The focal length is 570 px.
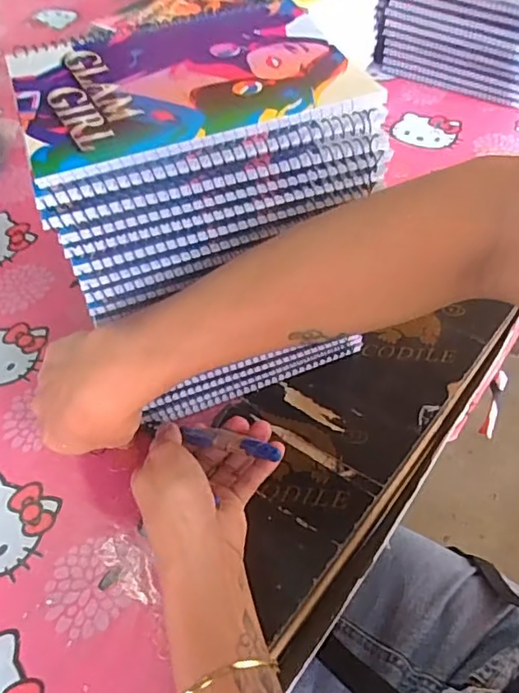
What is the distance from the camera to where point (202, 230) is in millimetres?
342

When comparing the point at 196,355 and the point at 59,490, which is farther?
the point at 59,490

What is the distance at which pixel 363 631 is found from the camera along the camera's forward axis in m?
0.497

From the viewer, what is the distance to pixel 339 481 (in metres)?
0.427

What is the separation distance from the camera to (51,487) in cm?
43.8

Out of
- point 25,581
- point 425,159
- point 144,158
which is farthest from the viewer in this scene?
point 425,159

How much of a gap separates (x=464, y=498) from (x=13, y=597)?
1160 millimetres

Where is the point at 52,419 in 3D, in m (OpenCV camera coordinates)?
(-0.132, 0.047, 0.366)

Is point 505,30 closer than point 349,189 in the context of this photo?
No

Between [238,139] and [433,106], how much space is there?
1.793 ft

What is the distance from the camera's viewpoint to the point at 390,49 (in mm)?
805

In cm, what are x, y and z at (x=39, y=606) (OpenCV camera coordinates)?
(-15.0, 17.6, 38.1)

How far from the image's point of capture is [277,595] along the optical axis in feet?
1.229

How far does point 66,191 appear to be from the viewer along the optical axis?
0.298 metres

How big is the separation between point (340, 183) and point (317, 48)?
0.305ft

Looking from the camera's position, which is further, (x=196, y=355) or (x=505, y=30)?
(x=505, y=30)

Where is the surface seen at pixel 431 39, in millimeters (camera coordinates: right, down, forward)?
(227, -404, 770)

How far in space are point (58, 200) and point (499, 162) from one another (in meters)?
0.225

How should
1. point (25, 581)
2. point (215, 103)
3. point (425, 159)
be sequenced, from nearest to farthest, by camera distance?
1. point (215, 103)
2. point (25, 581)
3. point (425, 159)

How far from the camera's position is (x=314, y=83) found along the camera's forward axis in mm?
347

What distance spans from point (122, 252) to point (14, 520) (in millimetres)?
229

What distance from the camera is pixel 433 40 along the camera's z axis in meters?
0.770

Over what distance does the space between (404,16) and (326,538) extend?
0.698 metres
